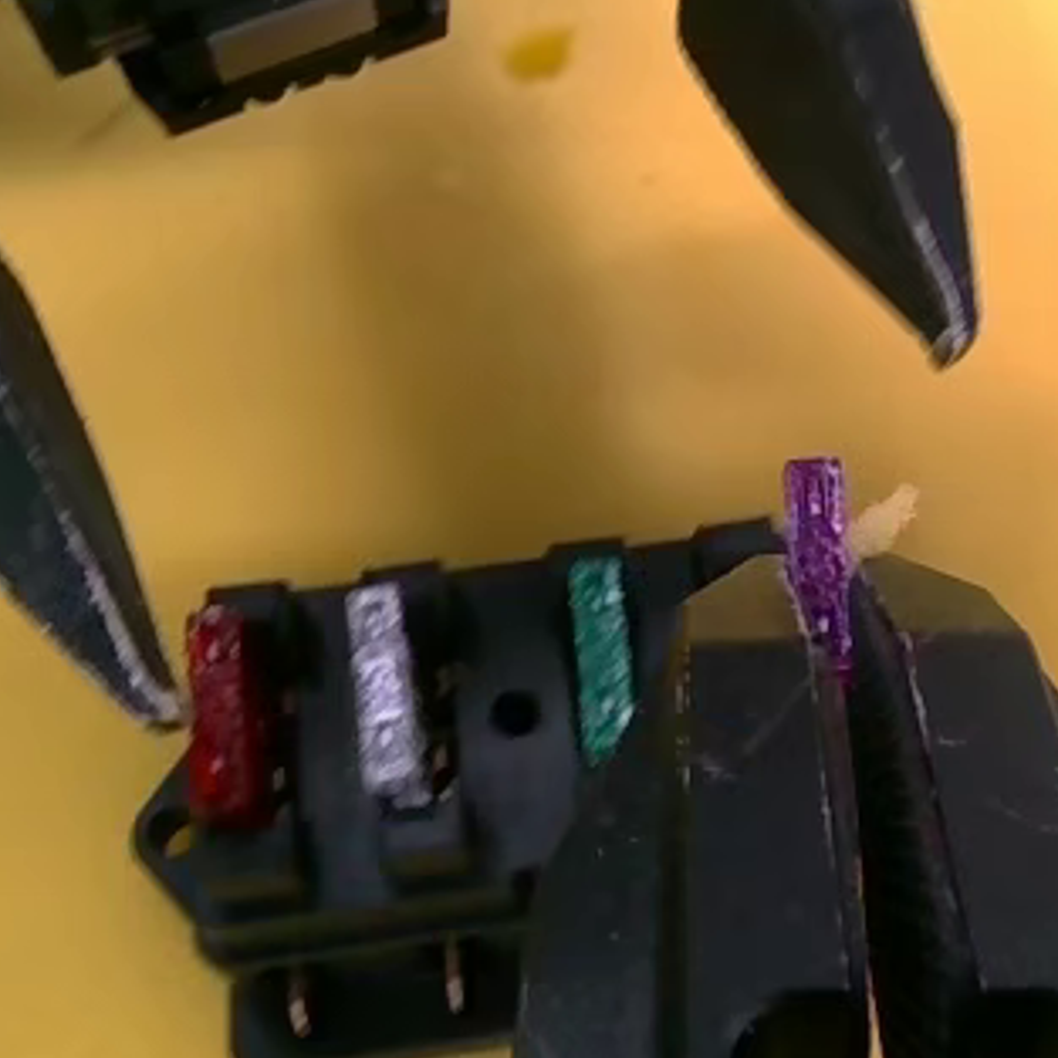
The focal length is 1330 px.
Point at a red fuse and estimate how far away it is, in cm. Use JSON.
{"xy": [234, 714], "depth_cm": 12.6}
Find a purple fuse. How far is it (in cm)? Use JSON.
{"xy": [819, 566], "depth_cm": 9.1}
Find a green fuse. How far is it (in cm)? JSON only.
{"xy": [593, 579], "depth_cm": 13.9}
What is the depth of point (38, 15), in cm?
12.9
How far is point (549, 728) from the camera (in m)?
0.135
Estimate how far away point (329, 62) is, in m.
0.149
